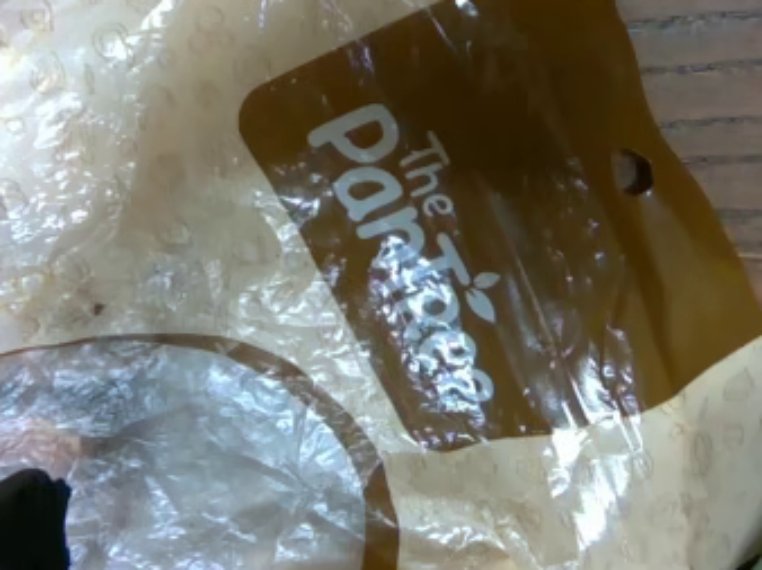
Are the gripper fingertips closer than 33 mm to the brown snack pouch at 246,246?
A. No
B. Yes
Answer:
A.
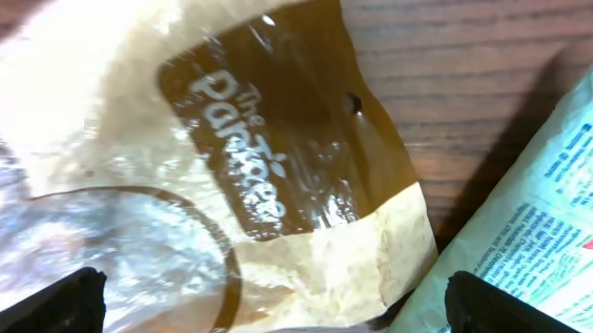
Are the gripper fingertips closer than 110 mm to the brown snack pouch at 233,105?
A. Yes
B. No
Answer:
A.
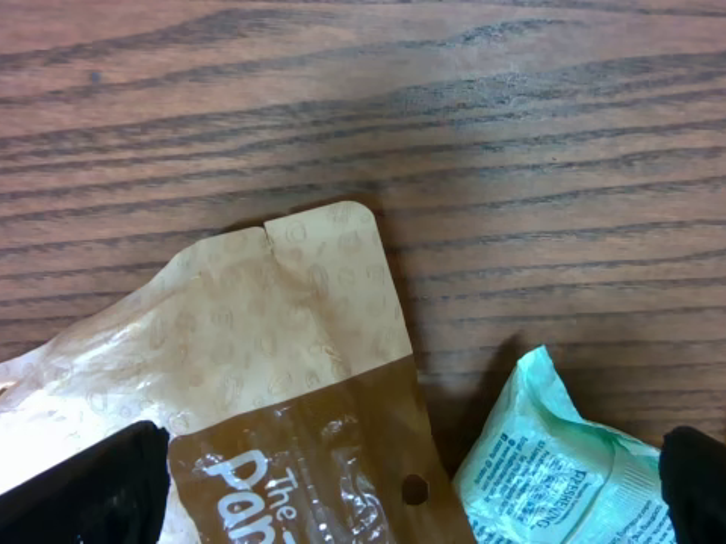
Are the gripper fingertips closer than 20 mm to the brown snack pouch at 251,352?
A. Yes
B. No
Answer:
B.
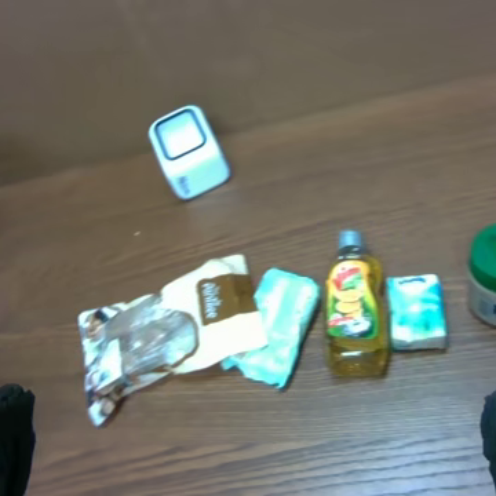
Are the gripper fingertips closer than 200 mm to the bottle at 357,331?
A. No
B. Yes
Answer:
A.
